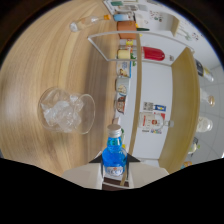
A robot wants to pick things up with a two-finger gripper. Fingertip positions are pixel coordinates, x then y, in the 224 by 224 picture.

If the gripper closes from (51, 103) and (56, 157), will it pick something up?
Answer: No

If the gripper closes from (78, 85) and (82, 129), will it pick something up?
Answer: Yes

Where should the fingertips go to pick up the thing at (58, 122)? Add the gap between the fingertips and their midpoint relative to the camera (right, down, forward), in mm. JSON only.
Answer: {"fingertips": [[65, 137], [72, 86]], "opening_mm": 87, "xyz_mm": [-73, -1, 130]}

